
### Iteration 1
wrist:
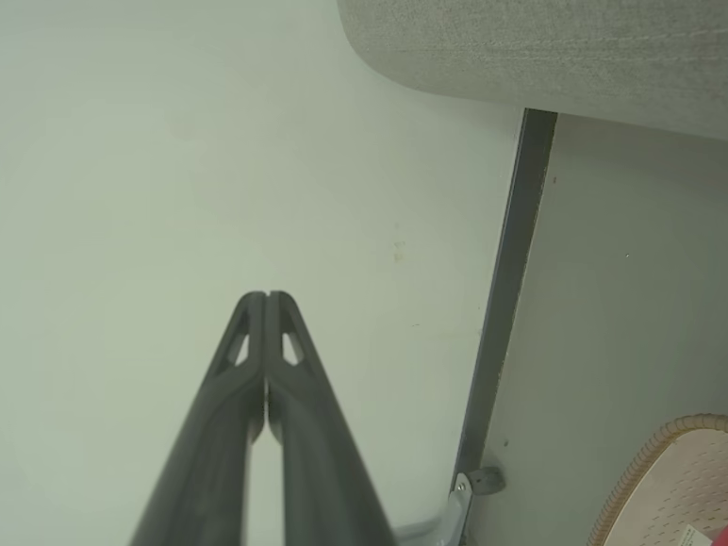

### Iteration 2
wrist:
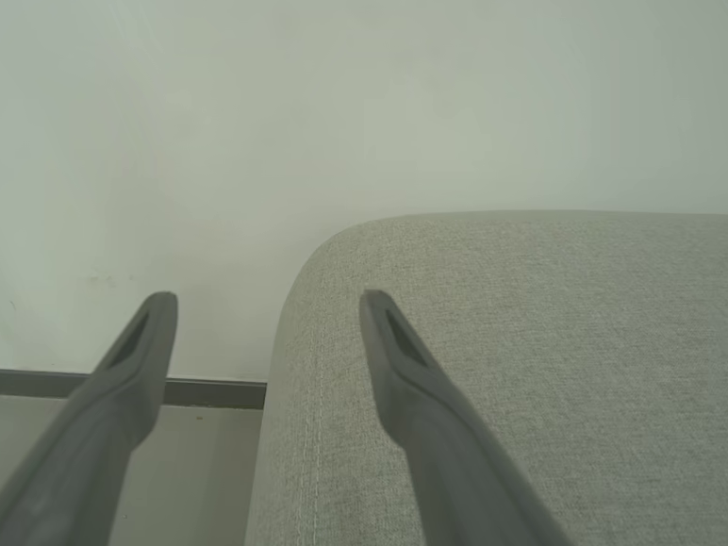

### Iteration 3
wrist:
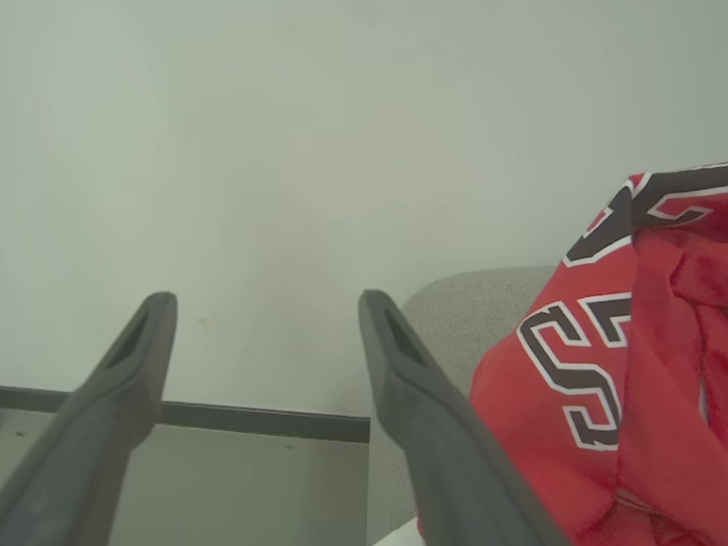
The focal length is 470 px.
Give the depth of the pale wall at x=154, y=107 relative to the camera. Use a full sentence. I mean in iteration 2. The distance between the lens and the pale wall at x=154, y=107 is 41.0 centimetres.
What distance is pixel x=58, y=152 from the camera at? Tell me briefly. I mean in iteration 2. Pixel x=58, y=152 sits 42.7 centimetres from the camera.
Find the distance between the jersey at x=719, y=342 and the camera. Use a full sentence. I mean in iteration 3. Along the camera's viewing axis, the jersey at x=719, y=342 is 21.6 centimetres out.
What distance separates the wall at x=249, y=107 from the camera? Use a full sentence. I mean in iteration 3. In camera coordinates, the wall at x=249, y=107 has a depth of 48.1 centimetres.
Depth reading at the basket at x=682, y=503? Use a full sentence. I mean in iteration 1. The estimated depth of the basket at x=682, y=503 from the camera is 46.2 centimetres.
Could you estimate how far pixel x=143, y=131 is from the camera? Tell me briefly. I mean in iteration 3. Measured from the camera, pixel x=143, y=131 is 49.7 centimetres away.
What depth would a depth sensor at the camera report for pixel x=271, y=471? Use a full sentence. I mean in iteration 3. From where the picture was taken, pixel x=271, y=471 is about 65.7 centimetres away.
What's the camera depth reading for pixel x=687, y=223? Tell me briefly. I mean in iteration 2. From the lens, pixel x=687, y=223 is about 38.7 centimetres away.
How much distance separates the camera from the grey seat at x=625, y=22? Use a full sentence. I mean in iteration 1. The camera sees the grey seat at x=625, y=22 at a depth of 18.0 centimetres.
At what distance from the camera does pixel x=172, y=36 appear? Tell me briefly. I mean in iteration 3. Along the camera's viewing axis, pixel x=172, y=36 is 45.0 centimetres out.
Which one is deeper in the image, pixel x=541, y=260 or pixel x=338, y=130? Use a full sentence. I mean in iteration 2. Checking pixel x=338, y=130 against pixel x=541, y=260, the farther from the camera turns out to be pixel x=338, y=130.
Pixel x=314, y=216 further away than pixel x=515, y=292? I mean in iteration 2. yes
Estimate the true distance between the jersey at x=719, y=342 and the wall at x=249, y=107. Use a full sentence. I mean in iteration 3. In the real scene, the jersey at x=719, y=342 and the wall at x=249, y=107 are separated by 43.1 centimetres, point to point.
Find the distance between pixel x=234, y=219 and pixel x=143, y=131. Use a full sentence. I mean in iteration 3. Pixel x=143, y=131 lies at a distance from pixel x=234, y=219 of about 14.2 centimetres.
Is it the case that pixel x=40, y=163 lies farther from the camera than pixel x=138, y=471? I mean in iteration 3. no
